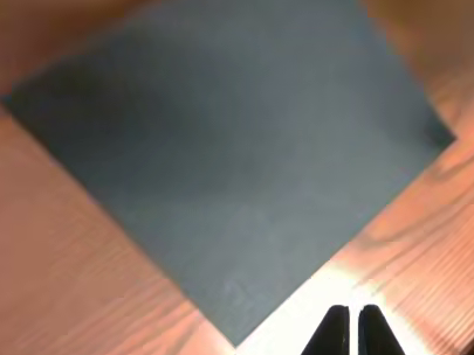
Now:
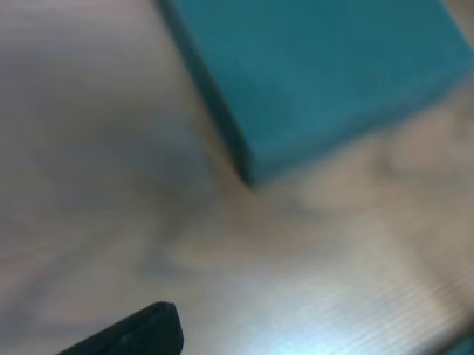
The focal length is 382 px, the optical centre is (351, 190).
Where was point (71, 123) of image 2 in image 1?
[15, 296]
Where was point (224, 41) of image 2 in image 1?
[172, 218]
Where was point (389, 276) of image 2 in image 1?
hidden
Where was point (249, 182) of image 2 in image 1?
hidden
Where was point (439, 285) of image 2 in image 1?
[432, 337]
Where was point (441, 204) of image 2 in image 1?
[426, 258]
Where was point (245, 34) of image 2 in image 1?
[194, 200]
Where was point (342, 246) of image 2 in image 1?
hidden
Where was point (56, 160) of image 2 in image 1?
[15, 343]
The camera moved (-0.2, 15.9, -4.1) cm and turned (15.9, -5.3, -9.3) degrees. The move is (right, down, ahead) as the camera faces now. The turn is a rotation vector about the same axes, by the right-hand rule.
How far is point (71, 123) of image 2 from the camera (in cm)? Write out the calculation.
Same point in image 1: (15, 296)
Lens distortion: too large to triangulate
Estimated depth ≈ 29.2 cm
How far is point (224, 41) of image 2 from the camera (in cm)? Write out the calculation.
Same point in image 1: (172, 218)
Lens distortion: small
Without the rotation = (172, 218) rotated by (-15.9, 5.3, 9.3) degrees = (195, 298)
Shift in y = 298 − 41 = 257 px
Pixels from centre = 298 − 190 = 108 px
Depth = (focal length × move down − pixels from centre × move ahead) / shift = (382 × 15.9 − 108 × (-4.1)) / 257 = (6073.8 − (-442.8)) / 257 = 6516.6 / 257 = 25.4 cm
